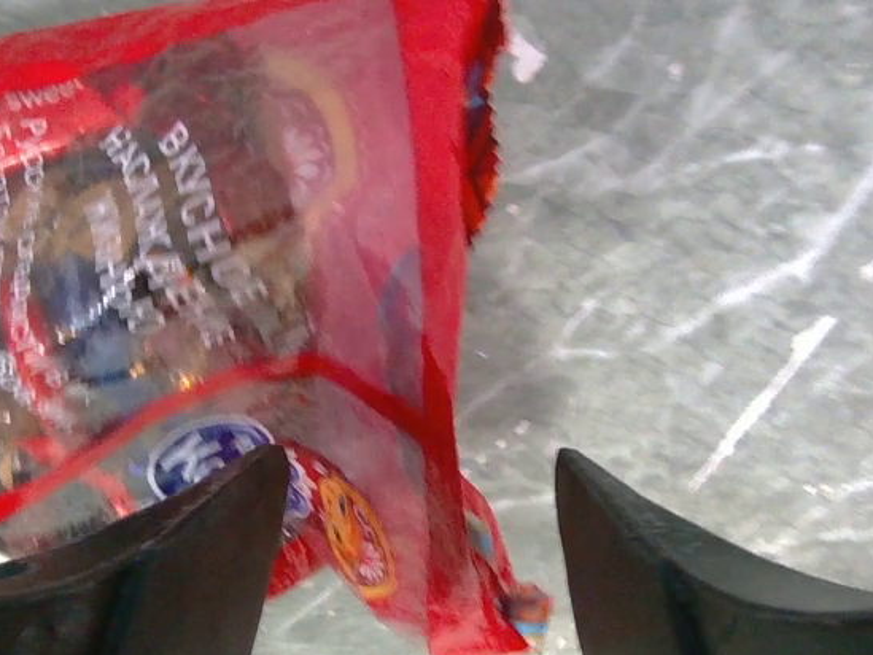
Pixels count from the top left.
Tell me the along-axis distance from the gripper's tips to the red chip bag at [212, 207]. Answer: 1.8 cm
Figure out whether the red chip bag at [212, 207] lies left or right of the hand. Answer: Left
